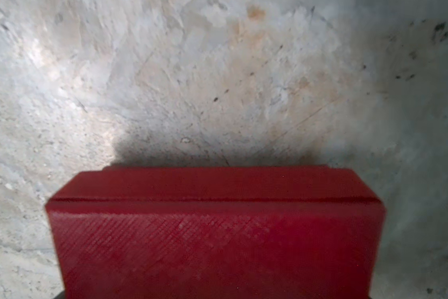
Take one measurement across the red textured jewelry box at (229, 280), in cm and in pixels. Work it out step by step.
Real span ≈ 8.4 cm
Edges: (63, 280), (370, 280)
Span in the image = 370 − 63 = 307 px
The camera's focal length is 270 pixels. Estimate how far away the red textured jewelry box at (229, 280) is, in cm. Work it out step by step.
Depth = focal length × real span / span in the image = 270 × 8.4 / 307 = 7.4 cm
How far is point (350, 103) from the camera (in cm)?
8.9
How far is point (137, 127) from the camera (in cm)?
9.5
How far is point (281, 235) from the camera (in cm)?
6.9
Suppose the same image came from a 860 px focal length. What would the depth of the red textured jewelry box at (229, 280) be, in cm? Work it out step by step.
Depth = focal length × real span / span in the image = 860 × 8.4 / 307 = 23.5 cm
